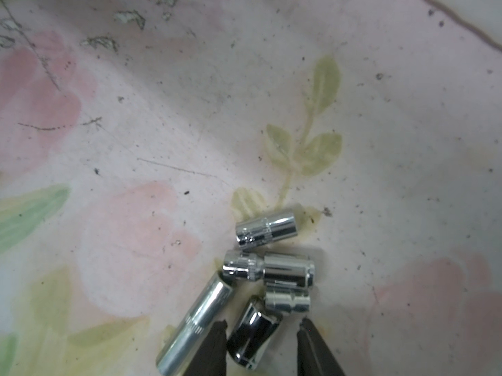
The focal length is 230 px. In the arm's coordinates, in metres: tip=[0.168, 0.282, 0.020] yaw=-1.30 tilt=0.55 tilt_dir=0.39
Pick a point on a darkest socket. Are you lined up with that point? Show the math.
Darkest socket: pixel (251, 338)
Spot straight below the gripper: (260, 334)
Error right in the image ≈ -0.003 m
Error up in the image ≈ 0.000 m
Image right, in the arm's axes = (cos(yaw), sin(yaw)) = (cos(-1.30), sin(-1.30)) = (0.267, -0.964)
Image up, in the arm's axes = (-sin(yaw), cos(yaw)) = (0.964, 0.267)
Move = error right × image right + error up × image up = -0.003 × (0.267, -0.964) + 0.000 × (0.964, 0.267) = (-0.001, 0.003) m
Target = tip + move = (0.168, 0.282) + (-0.001, 0.003) = (0.167, 0.285) m
Length of the move = √((-0.001)² + 0.003²) = 0.003 m
Lined up (within 0.02 m)? 0.003 < 0.02, so yes
